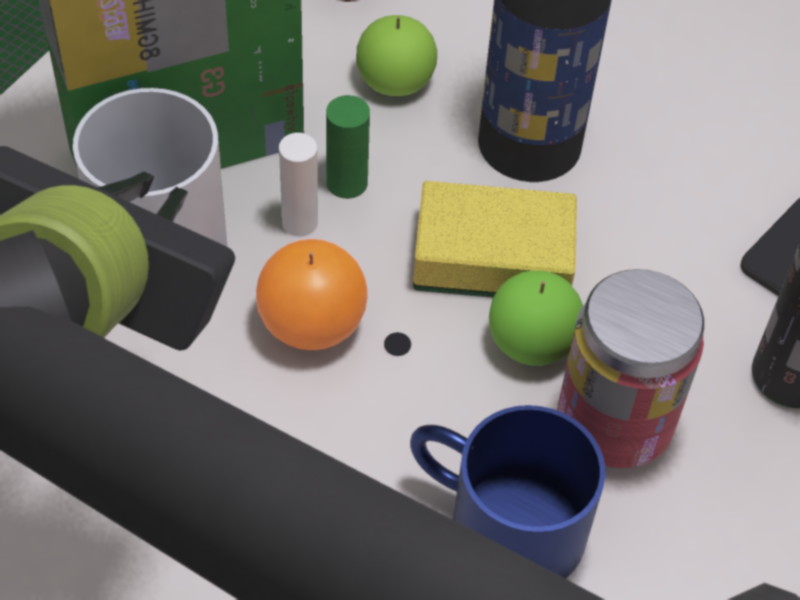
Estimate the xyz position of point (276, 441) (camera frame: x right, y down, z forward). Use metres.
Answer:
(-0.039, 0.045, 0.487)

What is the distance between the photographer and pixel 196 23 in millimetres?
977

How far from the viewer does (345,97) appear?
3.415 feet

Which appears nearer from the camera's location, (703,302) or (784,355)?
(784,355)

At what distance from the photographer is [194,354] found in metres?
1.004

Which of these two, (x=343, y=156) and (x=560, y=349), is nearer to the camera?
(x=560, y=349)

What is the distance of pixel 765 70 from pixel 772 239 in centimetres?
17.2

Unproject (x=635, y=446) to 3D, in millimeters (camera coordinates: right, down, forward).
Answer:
(143, 89, 938)

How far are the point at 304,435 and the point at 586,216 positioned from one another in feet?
0.869

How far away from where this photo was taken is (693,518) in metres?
0.947

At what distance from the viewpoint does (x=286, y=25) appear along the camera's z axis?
101.0 centimetres

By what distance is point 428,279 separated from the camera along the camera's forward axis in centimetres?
102.8

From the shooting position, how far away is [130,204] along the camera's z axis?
2.468ft

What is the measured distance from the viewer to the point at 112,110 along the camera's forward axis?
98.8 centimetres

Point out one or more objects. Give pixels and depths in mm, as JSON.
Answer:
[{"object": "jar", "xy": [633, 364], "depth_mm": 873}, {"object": "coin", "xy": [397, 344], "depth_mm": 1012}]

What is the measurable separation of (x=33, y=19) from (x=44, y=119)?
3.185 ft

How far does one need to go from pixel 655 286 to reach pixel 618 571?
0.173 metres

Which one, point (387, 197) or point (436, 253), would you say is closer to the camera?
point (436, 253)
